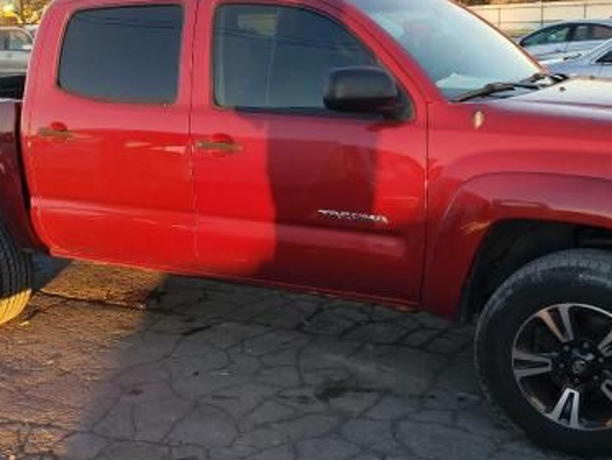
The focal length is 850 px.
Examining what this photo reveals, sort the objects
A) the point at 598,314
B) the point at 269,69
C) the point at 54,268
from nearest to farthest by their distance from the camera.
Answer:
the point at 598,314
the point at 269,69
the point at 54,268

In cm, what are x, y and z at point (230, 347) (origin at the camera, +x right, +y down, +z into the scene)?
(-40, 63, 456)

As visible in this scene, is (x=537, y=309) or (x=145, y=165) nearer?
(x=537, y=309)

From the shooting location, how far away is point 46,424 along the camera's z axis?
379 centimetres

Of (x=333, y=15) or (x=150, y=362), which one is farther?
(x=150, y=362)

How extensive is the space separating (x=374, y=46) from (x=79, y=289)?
2.98 meters

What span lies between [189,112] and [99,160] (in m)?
0.58

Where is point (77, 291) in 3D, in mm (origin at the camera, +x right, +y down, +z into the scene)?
(-1496, 404, 5636)

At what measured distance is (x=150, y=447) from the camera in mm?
3542

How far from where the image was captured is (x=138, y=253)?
4337 millimetres

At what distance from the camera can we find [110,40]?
4.33m

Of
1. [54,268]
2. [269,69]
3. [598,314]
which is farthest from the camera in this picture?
[54,268]

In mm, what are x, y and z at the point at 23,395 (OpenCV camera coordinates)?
(-1352, 791, 4121)

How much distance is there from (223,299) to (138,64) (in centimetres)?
169

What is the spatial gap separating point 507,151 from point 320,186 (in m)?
0.82

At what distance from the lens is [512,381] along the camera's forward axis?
11.0 feet

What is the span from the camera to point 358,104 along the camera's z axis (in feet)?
11.1

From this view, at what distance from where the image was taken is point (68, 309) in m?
5.29

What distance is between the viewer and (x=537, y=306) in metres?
3.22

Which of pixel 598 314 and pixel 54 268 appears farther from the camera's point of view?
pixel 54 268

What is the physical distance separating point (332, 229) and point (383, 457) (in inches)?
38.6

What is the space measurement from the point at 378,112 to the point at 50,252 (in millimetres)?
2154

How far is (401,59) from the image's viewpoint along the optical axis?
139 inches
